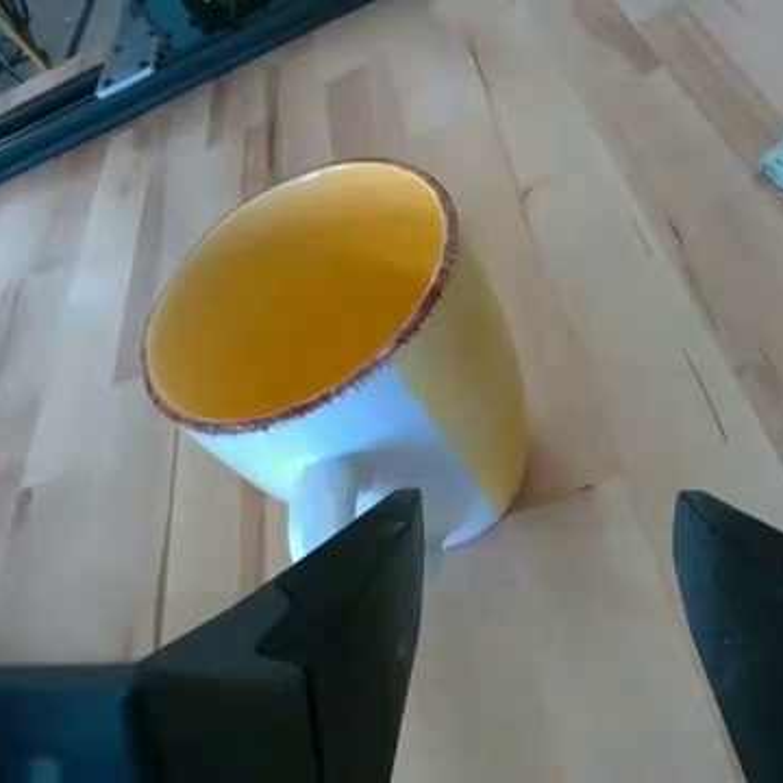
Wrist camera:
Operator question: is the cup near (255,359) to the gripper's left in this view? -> Yes.
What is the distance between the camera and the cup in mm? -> I'd say 197 millimeters.
